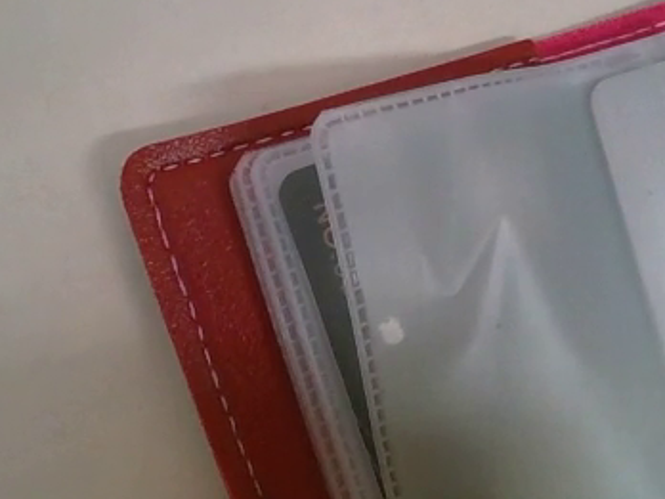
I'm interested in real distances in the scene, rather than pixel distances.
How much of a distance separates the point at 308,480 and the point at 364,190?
0.124 feet

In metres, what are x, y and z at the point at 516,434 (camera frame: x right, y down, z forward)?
(0.024, 0.024, 0.096)

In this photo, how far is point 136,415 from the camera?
9.5 cm

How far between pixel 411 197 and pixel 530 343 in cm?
2.5

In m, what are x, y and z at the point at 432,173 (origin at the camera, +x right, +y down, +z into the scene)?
(0.013, -0.010, 0.097)

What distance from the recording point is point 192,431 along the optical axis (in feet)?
0.315

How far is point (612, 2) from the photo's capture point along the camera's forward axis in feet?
0.350

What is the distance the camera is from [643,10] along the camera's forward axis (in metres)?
0.107

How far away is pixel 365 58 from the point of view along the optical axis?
0.101 meters

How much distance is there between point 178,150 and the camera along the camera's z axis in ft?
0.316

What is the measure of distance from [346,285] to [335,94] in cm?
2.6

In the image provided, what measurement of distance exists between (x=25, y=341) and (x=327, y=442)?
39 millimetres

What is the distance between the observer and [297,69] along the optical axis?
0.100 meters

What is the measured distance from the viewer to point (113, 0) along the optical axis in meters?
0.097

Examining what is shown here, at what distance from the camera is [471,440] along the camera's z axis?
0.096 meters

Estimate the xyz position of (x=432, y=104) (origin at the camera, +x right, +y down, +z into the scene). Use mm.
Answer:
(13, -19, 98)
